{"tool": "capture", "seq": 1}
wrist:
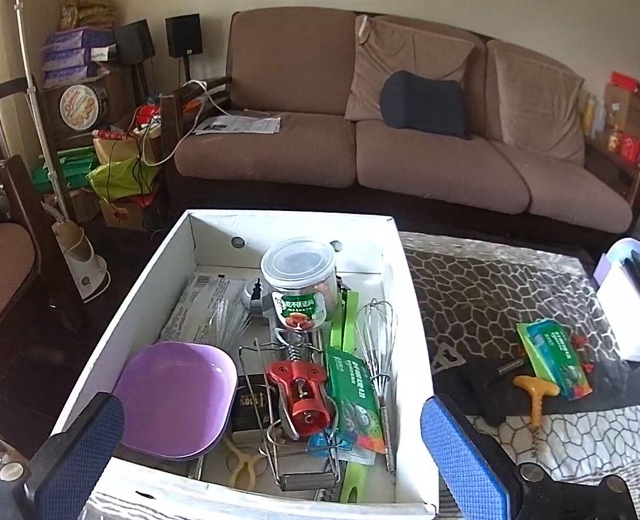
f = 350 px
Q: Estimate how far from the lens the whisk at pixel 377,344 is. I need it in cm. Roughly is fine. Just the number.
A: 42
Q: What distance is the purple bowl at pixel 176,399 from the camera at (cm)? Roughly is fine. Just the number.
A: 31
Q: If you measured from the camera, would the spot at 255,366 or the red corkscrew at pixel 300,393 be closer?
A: red corkscrew at pixel 300,393
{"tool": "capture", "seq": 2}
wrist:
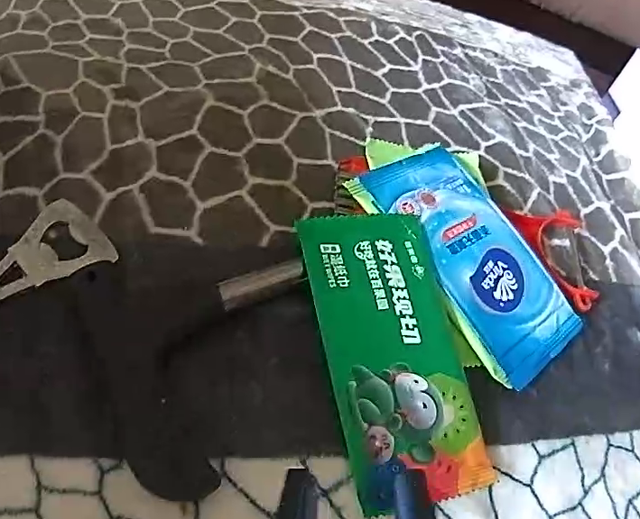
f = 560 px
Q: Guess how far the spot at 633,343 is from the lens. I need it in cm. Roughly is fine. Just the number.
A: 28
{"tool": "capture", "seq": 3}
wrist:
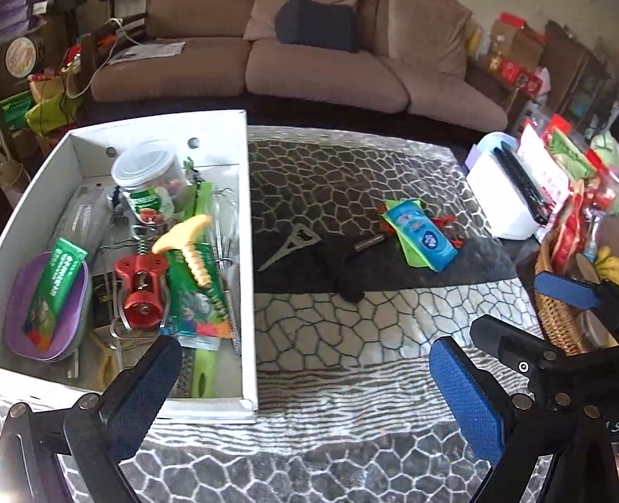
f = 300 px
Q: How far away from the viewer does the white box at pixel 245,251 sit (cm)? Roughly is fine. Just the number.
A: 25
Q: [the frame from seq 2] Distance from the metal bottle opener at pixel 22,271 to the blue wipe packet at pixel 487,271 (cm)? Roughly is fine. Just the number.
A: 21
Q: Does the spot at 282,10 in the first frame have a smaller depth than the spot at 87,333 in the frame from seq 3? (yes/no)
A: no
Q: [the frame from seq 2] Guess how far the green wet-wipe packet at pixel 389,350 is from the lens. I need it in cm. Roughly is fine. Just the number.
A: 22
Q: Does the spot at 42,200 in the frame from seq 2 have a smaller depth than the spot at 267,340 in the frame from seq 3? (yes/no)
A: yes
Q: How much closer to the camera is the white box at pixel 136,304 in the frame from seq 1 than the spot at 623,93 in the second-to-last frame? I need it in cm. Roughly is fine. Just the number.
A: 12
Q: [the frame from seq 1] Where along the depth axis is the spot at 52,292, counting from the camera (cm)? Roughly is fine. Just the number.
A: 75
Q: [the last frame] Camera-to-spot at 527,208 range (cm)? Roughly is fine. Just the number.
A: 42
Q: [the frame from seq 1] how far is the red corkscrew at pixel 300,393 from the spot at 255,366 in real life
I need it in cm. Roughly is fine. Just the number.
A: 8
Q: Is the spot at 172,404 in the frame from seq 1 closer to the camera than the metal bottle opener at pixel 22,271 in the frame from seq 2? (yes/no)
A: no
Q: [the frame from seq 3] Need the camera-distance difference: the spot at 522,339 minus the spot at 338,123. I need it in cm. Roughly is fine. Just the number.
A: -94
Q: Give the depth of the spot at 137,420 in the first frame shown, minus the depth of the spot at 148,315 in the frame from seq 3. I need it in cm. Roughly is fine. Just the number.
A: 5
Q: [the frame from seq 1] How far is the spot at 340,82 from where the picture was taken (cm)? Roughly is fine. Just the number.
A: 140
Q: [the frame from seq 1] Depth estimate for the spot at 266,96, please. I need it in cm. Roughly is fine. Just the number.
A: 147
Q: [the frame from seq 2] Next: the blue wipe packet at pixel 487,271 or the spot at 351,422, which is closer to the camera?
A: spot at 351,422
